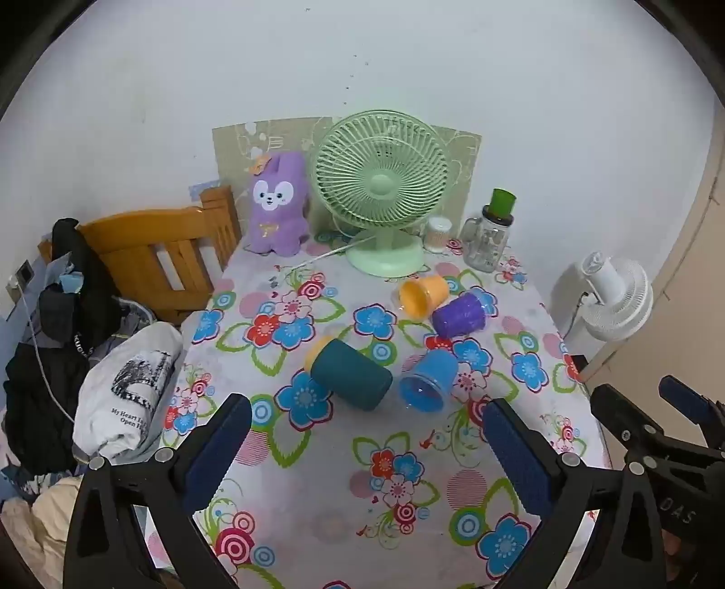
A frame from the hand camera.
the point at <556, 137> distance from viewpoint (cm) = 46
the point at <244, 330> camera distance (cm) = 45
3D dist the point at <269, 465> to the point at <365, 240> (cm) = 46
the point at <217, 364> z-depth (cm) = 40
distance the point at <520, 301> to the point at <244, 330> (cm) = 56
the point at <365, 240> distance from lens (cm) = 57
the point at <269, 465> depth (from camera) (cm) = 31
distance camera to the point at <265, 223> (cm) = 54
